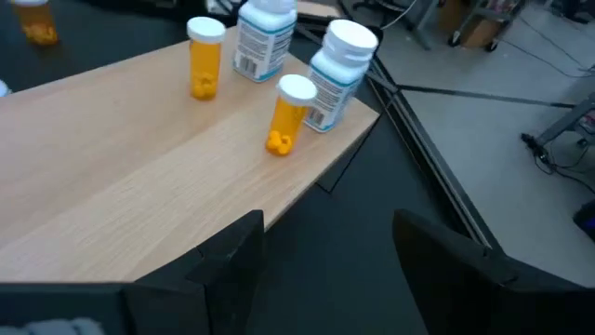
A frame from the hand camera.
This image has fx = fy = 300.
Of the white-capped bottle near x=339, y=63 and the small orange bottle near x=296, y=87, the object located closer to the end-effector's fingertips is the small orange bottle.
The small round white bottle cap near x=205, y=29 is the target; the vertical direction the small orange bottle near x=296, y=87 needs to travel in the image is up.
To line up with the small round white bottle cap near x=205, y=29, the gripper should sidestep left.
